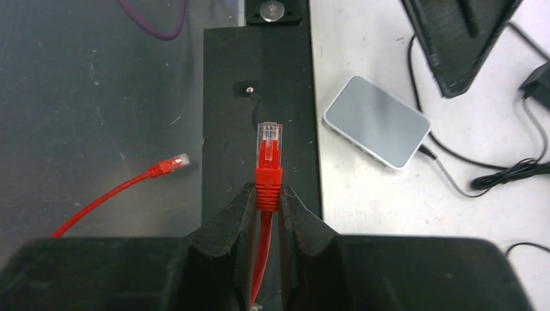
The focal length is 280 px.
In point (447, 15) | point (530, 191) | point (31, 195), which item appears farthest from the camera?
point (31, 195)

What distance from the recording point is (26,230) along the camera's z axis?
0.32 meters

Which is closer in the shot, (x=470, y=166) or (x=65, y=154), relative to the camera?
(x=470, y=166)

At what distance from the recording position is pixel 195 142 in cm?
33.0

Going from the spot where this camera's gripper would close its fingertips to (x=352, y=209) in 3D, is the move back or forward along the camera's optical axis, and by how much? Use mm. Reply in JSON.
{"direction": "forward", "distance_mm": 160}

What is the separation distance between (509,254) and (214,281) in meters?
0.36

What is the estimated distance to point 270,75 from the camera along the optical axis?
34.2 centimetres

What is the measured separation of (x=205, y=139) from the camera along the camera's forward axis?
330 mm

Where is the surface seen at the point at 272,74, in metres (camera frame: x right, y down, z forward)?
(-0.001, -0.098, 0.342)

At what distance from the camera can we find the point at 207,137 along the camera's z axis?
0.33 meters

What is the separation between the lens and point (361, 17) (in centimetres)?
35.2

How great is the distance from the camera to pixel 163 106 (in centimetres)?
34.0

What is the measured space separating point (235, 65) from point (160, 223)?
20.6 centimetres

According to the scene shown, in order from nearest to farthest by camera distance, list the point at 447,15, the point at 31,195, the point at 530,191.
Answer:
the point at 447,15 < the point at 530,191 < the point at 31,195

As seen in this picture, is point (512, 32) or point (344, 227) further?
point (512, 32)

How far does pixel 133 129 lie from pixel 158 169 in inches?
2.50

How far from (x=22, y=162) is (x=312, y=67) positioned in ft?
1.21

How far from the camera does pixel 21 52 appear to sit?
362mm

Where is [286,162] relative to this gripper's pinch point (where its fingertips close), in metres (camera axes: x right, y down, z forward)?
(0.019, -0.009, 0.172)

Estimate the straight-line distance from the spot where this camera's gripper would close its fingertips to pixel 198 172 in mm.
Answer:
192

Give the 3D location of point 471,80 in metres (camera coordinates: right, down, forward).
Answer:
(0.118, -0.044, 0.165)

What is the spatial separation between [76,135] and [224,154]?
185 millimetres

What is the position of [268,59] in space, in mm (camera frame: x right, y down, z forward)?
(-6, -117, 346)

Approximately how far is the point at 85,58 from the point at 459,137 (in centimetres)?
46.7

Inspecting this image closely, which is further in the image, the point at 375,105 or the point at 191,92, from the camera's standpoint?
the point at 191,92

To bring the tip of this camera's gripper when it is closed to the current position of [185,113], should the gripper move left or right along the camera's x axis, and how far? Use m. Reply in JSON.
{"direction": "left", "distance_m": 0.102}

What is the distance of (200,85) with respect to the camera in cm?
34.4
